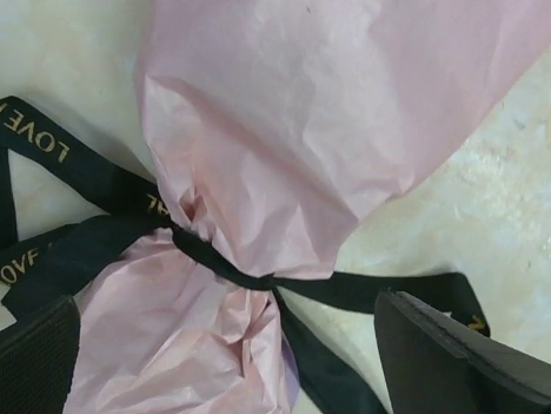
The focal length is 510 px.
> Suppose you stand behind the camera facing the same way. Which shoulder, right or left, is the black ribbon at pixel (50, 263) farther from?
right
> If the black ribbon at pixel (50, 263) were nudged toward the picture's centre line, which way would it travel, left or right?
right
